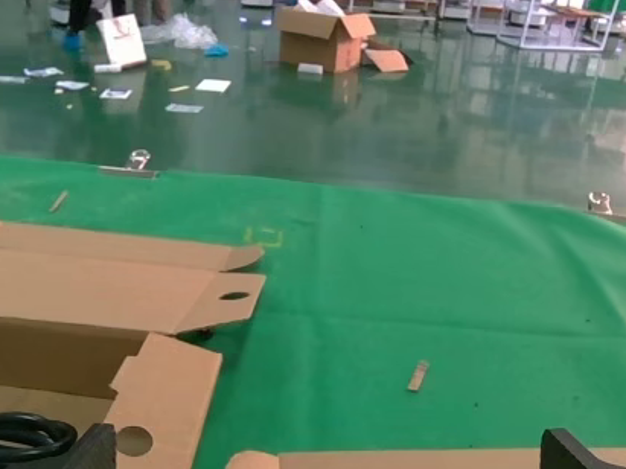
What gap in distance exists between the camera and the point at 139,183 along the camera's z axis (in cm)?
72.6

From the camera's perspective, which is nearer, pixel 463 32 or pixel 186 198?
pixel 186 198

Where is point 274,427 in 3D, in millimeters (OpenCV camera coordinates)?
(-26, 128, 409)

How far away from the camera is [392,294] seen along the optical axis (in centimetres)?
55.5

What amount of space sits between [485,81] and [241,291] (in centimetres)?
382.7

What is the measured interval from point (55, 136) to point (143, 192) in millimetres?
2342

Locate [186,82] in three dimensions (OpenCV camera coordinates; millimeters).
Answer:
(-774, -928, 3572)

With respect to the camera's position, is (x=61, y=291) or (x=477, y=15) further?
(x=477, y=15)

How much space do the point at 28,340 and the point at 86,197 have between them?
12.40 inches

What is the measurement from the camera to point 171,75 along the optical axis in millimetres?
3669

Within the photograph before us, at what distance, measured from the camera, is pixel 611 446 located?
1.371 feet

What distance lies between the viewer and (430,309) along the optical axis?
1.766 ft

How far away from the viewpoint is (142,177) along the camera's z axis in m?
0.742

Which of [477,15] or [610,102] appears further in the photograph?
[477,15]

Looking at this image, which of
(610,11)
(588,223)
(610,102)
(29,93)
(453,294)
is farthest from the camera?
(610,11)

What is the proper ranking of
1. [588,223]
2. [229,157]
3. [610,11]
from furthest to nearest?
[610,11], [229,157], [588,223]

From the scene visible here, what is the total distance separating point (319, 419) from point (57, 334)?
18.7 centimetres

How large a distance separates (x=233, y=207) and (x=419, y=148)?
2367 millimetres

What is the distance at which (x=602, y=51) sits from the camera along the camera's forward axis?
15.789 feet

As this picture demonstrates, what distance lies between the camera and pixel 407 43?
4695mm

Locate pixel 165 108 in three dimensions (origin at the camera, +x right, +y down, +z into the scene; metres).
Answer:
(-0.802, -0.682, 3.174)

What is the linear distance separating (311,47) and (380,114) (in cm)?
93.3

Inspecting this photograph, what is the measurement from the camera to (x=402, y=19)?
17.623 feet
